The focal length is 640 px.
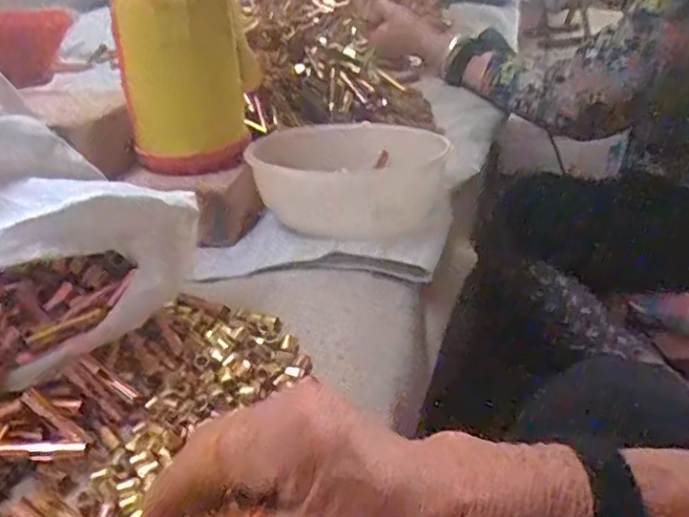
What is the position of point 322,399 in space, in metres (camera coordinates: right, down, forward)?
(-0.009, 0.053, 0.242)

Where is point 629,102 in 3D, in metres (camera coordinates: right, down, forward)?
(0.311, -0.171, 0.696)

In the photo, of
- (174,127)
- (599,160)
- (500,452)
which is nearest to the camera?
(500,452)

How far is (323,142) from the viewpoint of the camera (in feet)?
1.78

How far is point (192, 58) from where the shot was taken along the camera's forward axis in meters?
0.46

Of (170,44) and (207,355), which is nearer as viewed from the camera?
(207,355)

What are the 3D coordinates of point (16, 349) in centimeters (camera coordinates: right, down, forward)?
(-18.8, 5.2, 36.6)

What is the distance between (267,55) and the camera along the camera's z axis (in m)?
0.62

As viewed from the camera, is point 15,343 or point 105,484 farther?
point 15,343

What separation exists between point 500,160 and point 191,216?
1.885ft

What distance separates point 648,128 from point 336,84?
36.7 cm

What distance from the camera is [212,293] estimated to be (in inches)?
17.31

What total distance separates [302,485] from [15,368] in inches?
8.62

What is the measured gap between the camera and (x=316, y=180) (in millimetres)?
432

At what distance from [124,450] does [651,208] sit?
2.517 feet

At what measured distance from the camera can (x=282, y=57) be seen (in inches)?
24.72

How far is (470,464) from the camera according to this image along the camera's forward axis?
254 mm

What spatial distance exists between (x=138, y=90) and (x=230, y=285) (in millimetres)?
166

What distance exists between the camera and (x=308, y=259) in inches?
17.75

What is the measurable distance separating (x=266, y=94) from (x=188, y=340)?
11.58 inches

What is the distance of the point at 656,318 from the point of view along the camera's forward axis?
2.666 ft

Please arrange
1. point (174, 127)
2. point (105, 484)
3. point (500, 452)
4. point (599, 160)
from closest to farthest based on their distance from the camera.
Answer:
point (500, 452), point (105, 484), point (174, 127), point (599, 160)
